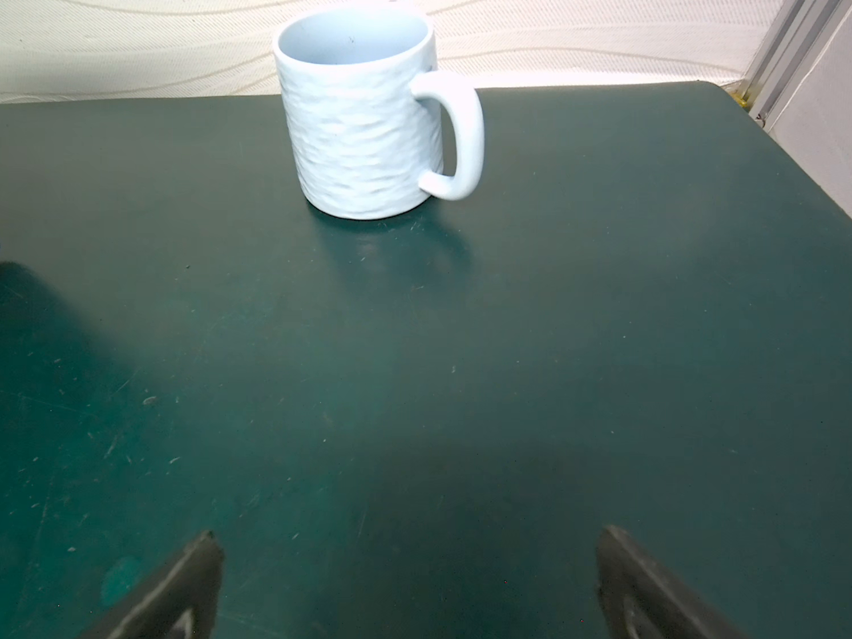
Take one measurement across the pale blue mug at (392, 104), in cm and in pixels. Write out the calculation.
Real size ≈ 11.2 cm
Edges: (288, 127), (474, 88)
Apparent size = √((474 − 288)² + (127 − 88)²) = 190 px
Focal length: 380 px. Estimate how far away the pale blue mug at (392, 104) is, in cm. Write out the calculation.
Distance from the camera = focal length × real size / apparent size = 380 × 11.2 / 190 = 22.4 cm
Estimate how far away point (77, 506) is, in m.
0.16
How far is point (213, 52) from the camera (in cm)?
37.8
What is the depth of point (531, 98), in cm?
35.6
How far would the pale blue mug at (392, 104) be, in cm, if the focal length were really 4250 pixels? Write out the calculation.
Distance from the camera = focal length × real size / apparent size = 4250 × 11.2 / 190 = 250.5 cm
